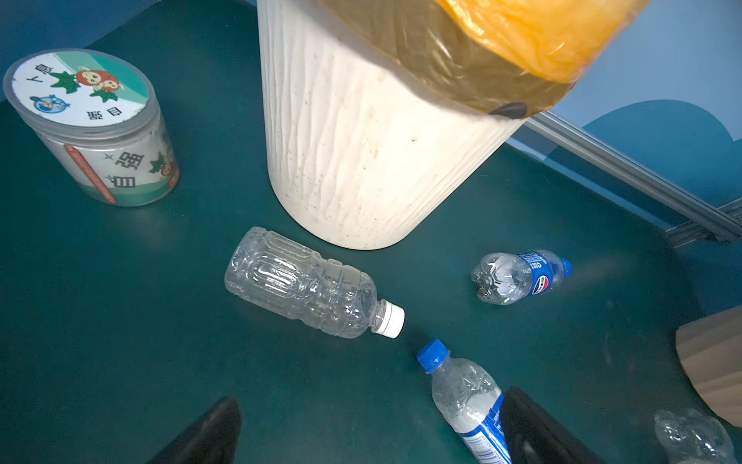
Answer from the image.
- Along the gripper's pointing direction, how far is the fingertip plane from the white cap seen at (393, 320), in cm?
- 12.5 centimeters
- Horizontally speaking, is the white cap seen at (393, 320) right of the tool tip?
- yes
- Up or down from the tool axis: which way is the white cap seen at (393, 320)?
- down
